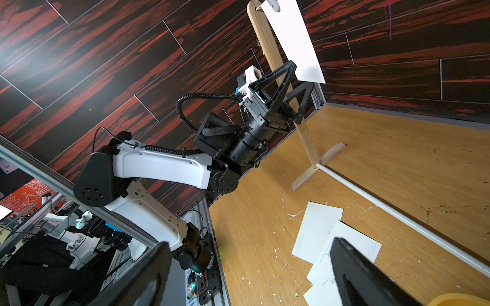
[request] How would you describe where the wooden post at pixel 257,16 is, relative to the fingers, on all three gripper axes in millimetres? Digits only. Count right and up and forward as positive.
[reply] 15, 159, 346
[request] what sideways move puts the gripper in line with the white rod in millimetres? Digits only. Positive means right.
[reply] 336
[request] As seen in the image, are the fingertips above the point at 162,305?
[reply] yes
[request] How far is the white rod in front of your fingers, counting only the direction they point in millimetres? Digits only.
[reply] 152
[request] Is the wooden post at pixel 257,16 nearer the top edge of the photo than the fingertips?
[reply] yes
